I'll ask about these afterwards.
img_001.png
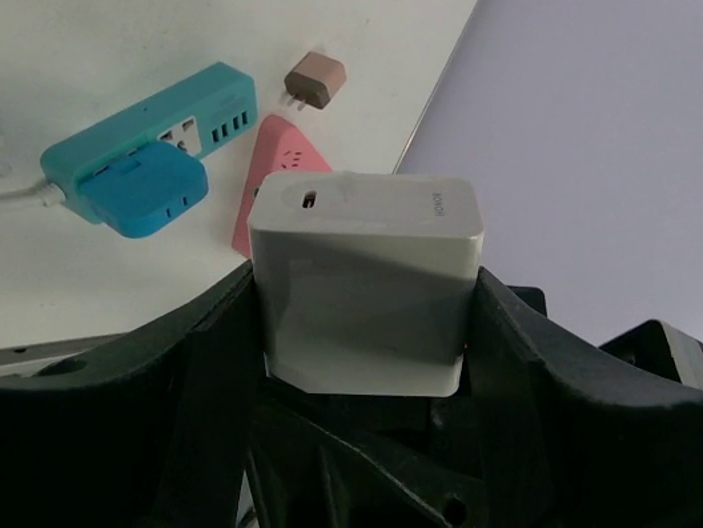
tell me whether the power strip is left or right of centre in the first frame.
left
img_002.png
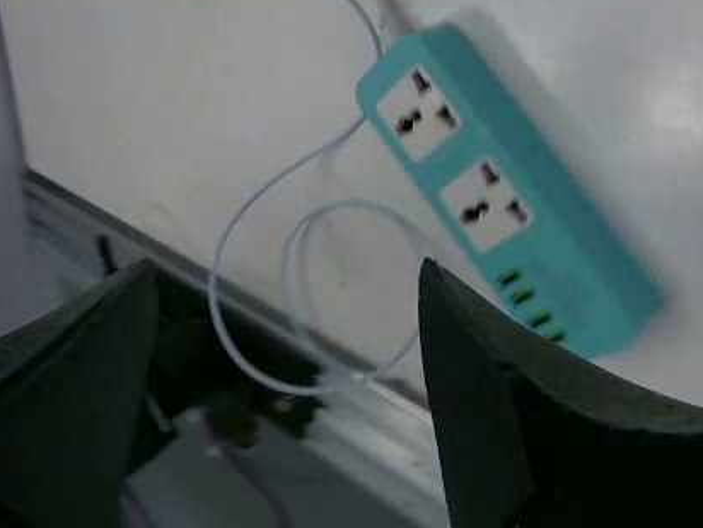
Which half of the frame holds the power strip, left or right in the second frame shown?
right
